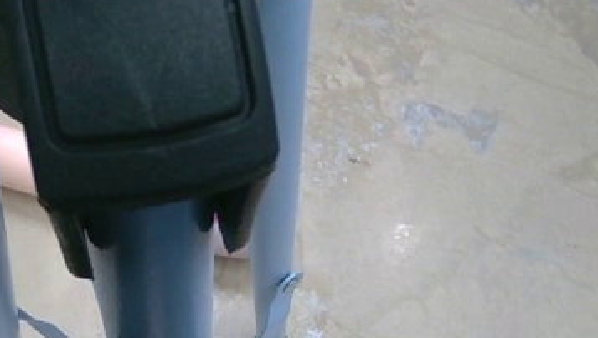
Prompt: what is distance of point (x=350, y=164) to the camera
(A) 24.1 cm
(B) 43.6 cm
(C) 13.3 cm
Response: (B) 43.6 cm

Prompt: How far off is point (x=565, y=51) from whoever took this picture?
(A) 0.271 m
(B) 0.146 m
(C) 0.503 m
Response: (C) 0.503 m

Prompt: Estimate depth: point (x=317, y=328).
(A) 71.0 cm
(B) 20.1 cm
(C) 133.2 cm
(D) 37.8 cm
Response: (D) 37.8 cm

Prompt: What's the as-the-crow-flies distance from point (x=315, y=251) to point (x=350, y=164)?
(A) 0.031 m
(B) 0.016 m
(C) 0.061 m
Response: (C) 0.061 m

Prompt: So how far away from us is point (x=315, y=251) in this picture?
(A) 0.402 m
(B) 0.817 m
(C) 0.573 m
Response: (A) 0.402 m

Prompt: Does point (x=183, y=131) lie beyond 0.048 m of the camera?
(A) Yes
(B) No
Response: (A) Yes

